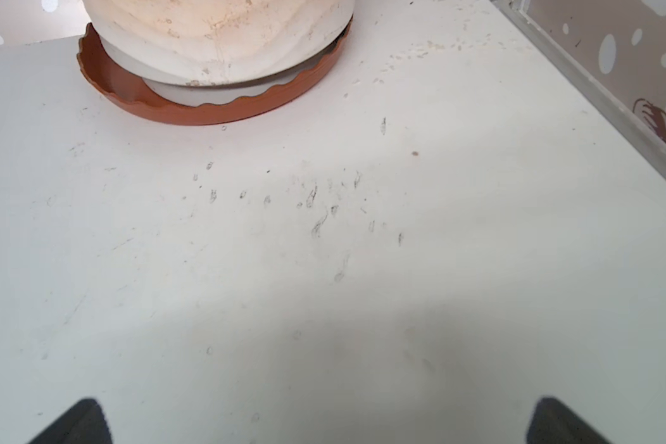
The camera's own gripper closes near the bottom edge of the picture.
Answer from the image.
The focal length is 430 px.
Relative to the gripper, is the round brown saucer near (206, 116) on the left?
Yes
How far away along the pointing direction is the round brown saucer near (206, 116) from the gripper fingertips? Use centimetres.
21.4
